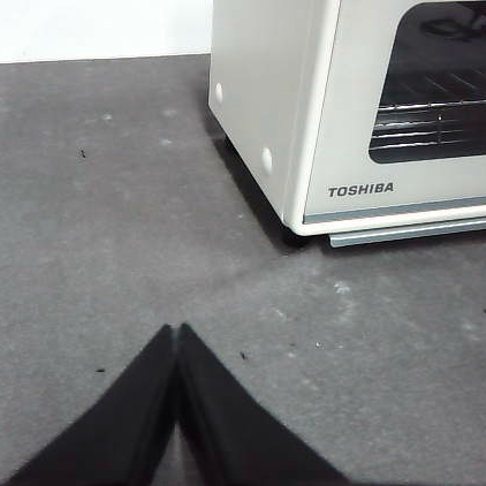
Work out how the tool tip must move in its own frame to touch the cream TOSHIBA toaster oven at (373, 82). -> 10.0 centimeters to the right, then 3.9 centimeters up, then 17.1 centimeters forward.
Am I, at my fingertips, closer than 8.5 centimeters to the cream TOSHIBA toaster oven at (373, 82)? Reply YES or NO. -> NO.
